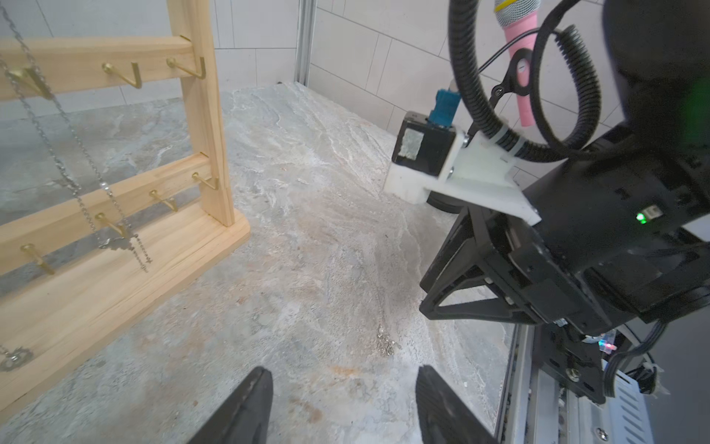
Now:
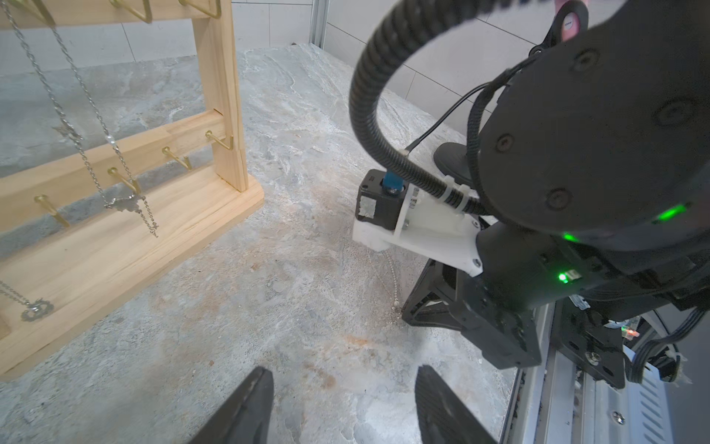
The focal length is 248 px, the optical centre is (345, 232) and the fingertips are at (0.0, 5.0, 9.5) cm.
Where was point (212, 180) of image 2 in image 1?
[198, 216]
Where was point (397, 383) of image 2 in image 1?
[384, 412]
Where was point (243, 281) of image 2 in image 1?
[229, 316]
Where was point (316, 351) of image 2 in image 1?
[302, 384]
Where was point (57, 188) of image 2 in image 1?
[43, 236]
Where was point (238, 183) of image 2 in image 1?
[224, 218]
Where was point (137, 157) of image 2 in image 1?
[126, 200]
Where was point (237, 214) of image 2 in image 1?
[224, 248]
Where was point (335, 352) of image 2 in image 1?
[321, 383]
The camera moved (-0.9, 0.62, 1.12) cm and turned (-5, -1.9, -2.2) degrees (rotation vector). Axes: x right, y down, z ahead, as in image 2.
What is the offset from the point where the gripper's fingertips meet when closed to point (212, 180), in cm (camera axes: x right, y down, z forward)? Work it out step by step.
In image 1: (198, 216)
Lens distortion: small
Without the rotation = (198, 216) rotated by (5, 1.9, 2.2) degrees = (209, 189)
Parallax in y = 189 − 180 = 9 px, too small to triangulate
Estimated depth ≈ 28.8 cm
Right of the camera ≈ -15.4 cm
Down from the camera ≈ -5.7 cm
From the fingertips = (right, down, depth) − fingertips = (-15.4, -5.7, 28.8) − (0.0, 5.0, 9.5) = (-15.4, -10.7, 19.3) cm
Between the fingers? no
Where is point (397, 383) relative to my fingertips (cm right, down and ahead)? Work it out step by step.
In image 1: (384, 412)
Lens distortion: small
Without the rotation = (384, 412) rotated by (5, 1.9, 2.2) degrees = (384, 383)
Parallax in x = 384 − 397 = -13 px
Pixels from centre = 384 − 345 = 39 px
Depth = (focal length × move right − pixels from centre × move ahead) / parallax = (248 × (-0.9) − 39 × 1.12) / (-13) = (-223.2 − 43.68) / (-13) = -266.88 / (-13) = 20.5 cm
Right of the camera ≈ 4.3 cm
Down from the camera ≈ 11.6 cm
From the fingertips = (right, down, depth) − fingertips = (4.3, 11.6, 20.5) − (0.0, 5.0, 9.5) = (4.3, 6.6, 11.0) cm
Between the fingers? no
